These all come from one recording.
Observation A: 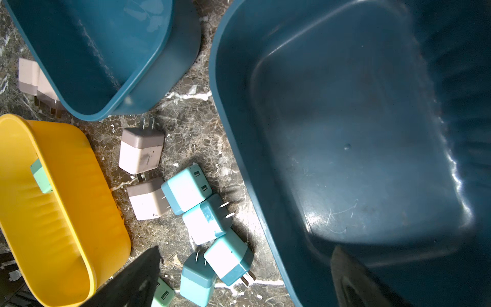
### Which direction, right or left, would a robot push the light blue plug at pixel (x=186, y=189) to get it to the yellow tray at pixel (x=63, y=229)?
Left.

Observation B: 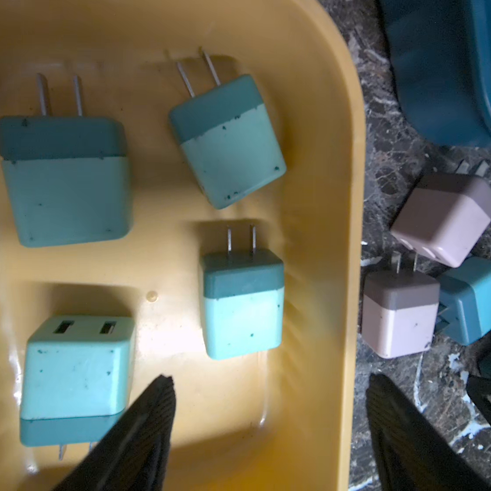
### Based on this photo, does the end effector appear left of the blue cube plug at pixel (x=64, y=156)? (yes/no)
No.

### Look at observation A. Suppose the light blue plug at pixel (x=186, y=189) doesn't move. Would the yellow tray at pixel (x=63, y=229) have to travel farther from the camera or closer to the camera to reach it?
Closer.

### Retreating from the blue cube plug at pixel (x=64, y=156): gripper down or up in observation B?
Down.

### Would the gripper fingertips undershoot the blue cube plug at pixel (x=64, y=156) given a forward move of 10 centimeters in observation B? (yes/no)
No.

